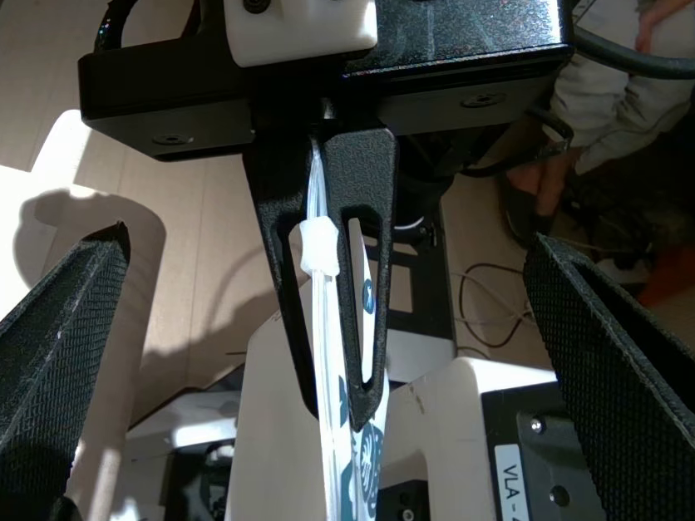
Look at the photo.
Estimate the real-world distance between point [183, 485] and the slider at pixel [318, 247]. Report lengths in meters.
Roughly 0.745 m.
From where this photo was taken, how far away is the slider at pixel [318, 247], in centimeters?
Roughly 12.8 cm.
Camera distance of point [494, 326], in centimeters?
Roughly 156.0 cm.
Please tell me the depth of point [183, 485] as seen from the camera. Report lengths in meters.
Roughly 0.755 m.
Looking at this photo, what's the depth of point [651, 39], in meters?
Roughly 1.426 m.
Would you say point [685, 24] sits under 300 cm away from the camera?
Yes.
